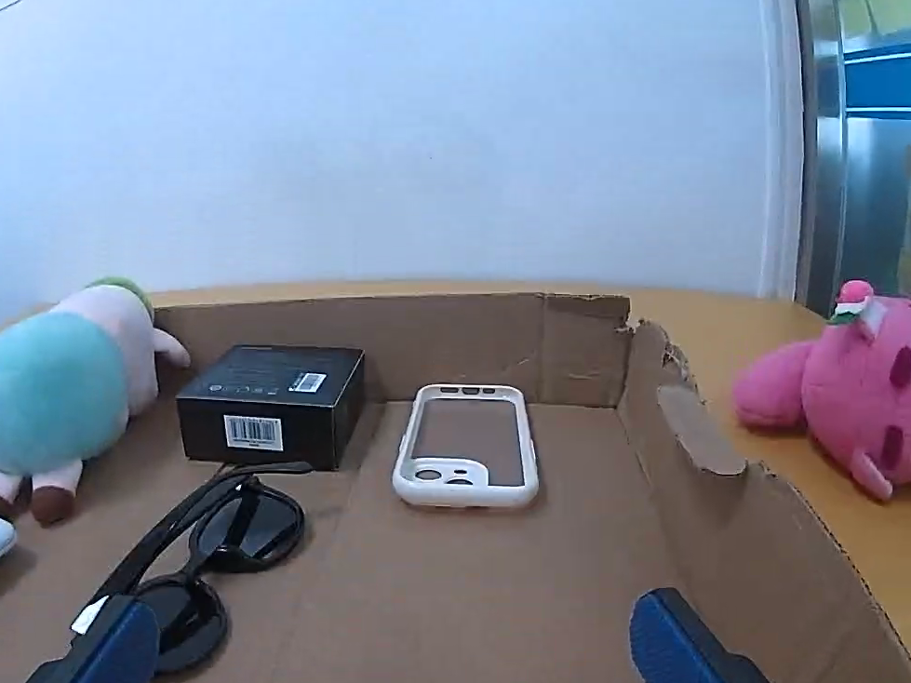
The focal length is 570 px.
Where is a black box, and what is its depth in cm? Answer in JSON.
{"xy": [274, 402], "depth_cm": 30.9}
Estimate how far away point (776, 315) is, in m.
0.65
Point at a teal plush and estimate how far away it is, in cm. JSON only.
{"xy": [47, 390], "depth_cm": 26.3}
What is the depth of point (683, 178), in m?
0.70
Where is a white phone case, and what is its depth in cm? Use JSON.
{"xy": [466, 450], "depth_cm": 32.1}
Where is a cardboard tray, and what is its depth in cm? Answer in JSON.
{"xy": [763, 528], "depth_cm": 16.1}
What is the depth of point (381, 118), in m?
0.72
